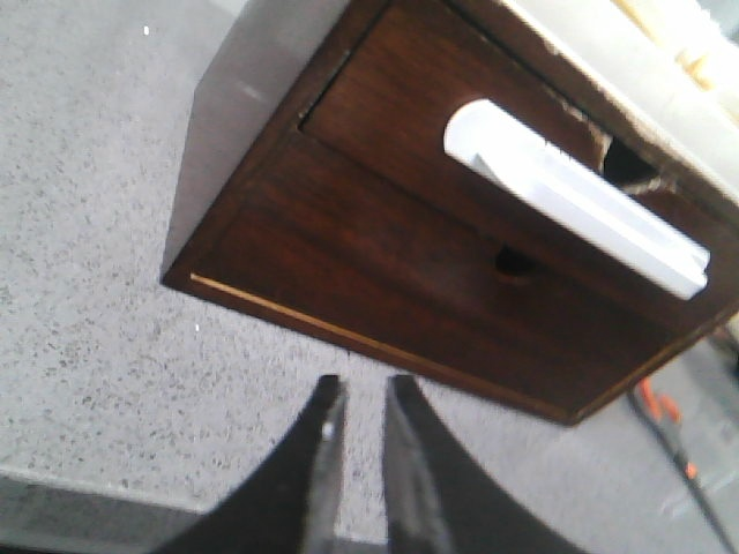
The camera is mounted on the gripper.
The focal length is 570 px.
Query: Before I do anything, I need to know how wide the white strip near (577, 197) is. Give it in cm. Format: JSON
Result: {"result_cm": 3.1}
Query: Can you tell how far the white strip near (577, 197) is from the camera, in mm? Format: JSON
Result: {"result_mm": 292}
